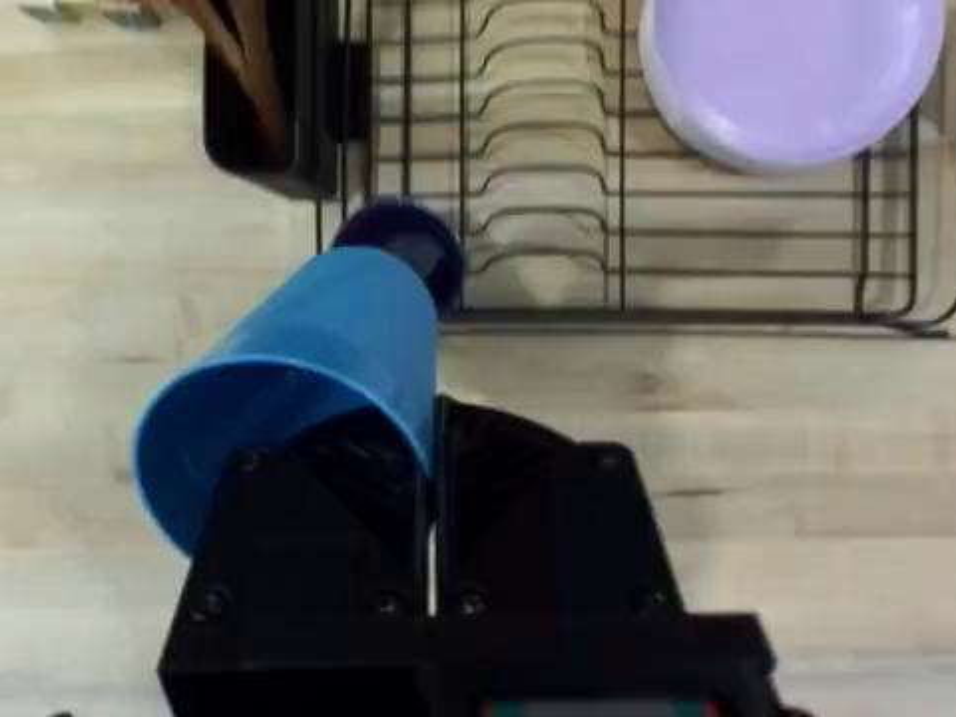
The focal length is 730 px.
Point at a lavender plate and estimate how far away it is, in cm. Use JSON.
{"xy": [791, 72], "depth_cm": 45.8}
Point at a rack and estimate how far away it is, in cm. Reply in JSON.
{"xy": [674, 220], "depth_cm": 50.9}
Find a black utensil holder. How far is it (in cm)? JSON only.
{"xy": [263, 100], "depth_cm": 41.0}
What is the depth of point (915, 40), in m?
0.44
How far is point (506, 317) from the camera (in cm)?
51.3
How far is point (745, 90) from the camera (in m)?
0.45
